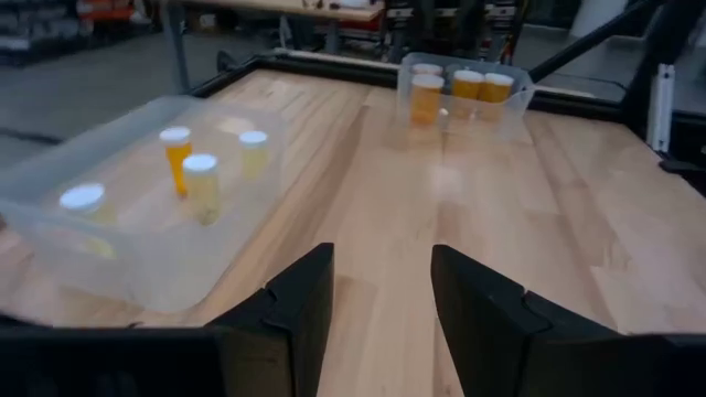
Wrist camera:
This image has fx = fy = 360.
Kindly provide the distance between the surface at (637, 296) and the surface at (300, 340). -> Approx. 0.361 meters.
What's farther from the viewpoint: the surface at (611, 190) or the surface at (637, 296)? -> The surface at (611, 190).
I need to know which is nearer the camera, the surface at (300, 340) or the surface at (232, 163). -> The surface at (300, 340).
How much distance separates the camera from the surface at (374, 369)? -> Approx. 0.246 meters.
